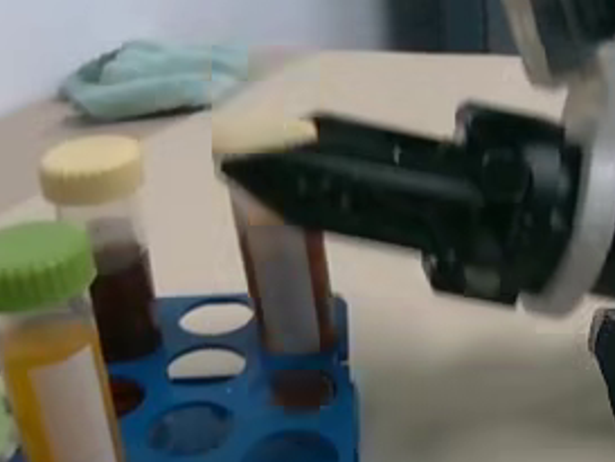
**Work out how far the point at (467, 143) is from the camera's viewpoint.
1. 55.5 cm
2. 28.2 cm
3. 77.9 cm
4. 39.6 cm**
2

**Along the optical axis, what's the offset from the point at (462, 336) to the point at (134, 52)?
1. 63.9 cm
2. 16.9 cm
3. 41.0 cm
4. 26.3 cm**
3

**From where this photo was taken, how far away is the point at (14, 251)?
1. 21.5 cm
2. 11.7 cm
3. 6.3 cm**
1

